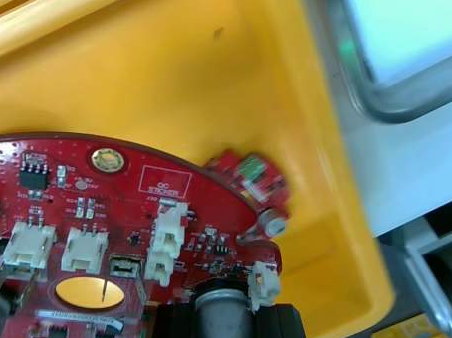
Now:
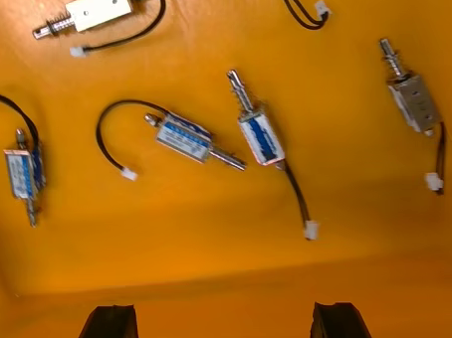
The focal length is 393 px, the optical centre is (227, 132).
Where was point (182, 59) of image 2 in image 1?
out of view
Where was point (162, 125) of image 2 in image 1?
out of view
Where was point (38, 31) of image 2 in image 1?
out of view
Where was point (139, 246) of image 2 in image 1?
out of view
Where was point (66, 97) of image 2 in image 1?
out of view
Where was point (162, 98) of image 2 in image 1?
out of view
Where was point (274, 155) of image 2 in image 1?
out of view
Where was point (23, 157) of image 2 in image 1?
out of view
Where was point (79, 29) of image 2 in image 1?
out of view
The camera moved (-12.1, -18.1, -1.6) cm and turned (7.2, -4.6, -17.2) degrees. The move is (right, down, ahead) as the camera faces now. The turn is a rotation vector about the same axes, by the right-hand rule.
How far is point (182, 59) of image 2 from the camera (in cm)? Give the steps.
Same point in image 1: out of view, so can't triangulate
Depth ≈ 20.6 cm
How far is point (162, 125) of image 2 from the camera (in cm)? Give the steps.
Same point in image 1: out of view, so can't triangulate
Depth ≈ 20.4 cm
